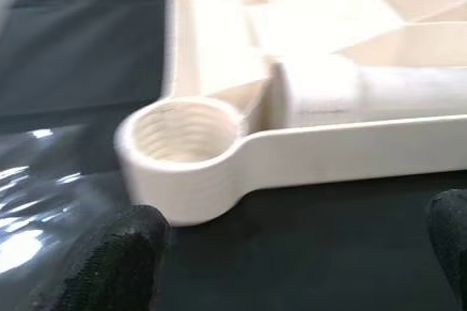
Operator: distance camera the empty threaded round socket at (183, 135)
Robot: 20.6 cm.
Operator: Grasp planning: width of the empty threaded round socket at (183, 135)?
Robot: 5.1 cm.
